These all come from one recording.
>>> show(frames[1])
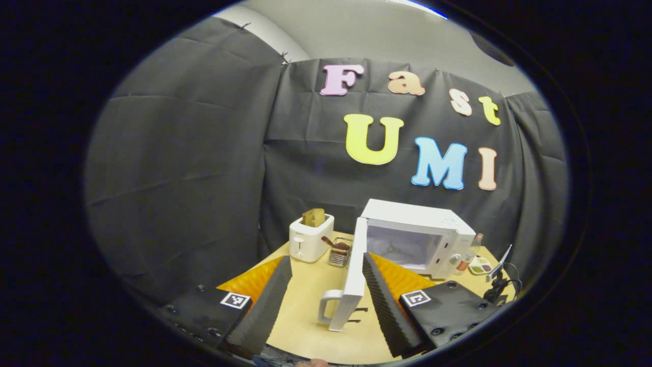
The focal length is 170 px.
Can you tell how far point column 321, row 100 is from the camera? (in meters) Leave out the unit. 0.916
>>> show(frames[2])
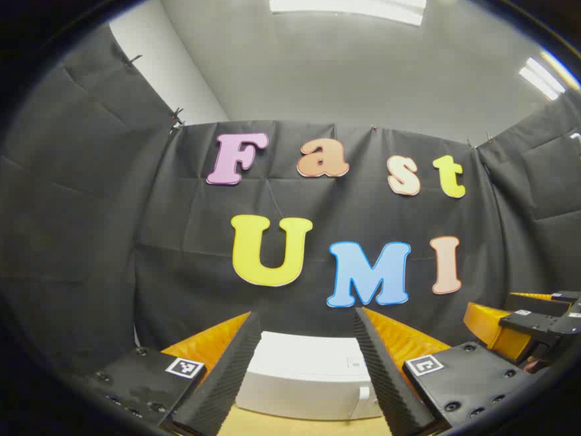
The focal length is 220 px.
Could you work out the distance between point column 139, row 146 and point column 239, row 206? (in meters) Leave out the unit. 0.686
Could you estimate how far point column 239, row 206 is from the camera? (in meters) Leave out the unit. 0.954
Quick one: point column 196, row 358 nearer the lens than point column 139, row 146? Yes
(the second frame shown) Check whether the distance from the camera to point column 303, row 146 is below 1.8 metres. Yes
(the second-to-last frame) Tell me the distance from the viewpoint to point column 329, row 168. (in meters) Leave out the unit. 0.948
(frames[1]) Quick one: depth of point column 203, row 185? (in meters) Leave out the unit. 0.611
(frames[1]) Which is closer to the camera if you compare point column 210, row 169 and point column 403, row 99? point column 210, row 169
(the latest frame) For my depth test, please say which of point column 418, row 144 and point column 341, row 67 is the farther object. point column 341, row 67
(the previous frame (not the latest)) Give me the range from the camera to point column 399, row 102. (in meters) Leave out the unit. 0.810
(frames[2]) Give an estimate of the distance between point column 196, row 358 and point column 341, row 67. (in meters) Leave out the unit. 2.680
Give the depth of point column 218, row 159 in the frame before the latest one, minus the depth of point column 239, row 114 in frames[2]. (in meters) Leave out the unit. -2.209
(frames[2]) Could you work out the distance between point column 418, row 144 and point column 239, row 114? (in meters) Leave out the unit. 2.763
